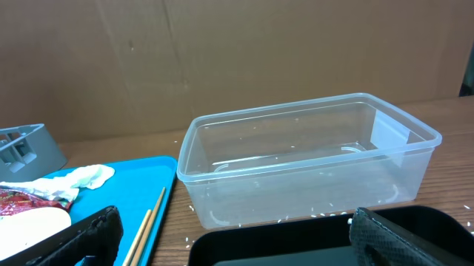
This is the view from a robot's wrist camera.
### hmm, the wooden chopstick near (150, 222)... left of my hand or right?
The wooden chopstick near (150, 222)? left.

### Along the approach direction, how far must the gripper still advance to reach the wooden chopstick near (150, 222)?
18.6 cm.

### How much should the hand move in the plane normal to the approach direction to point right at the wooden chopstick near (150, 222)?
It's 12.2 cm to the left and 19.1 cm down in the gripper's frame.

